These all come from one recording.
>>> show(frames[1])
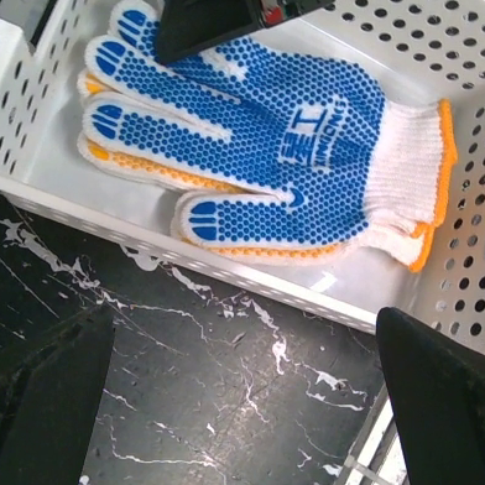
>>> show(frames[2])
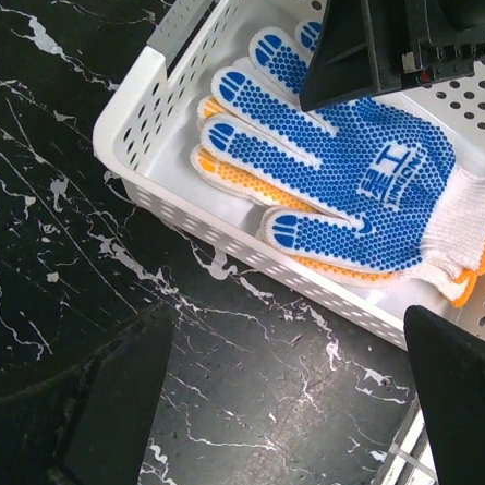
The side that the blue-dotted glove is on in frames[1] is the right.
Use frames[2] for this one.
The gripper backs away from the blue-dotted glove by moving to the left.
